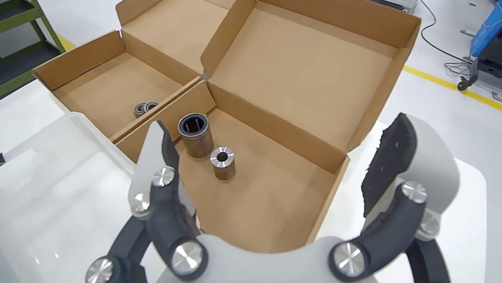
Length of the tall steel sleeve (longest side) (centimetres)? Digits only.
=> 8.2
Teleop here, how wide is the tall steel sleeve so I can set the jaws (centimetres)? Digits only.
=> 4.5
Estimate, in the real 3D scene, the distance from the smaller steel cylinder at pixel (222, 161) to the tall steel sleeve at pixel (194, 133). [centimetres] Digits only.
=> 6.6
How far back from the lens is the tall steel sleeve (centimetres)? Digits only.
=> 35.2
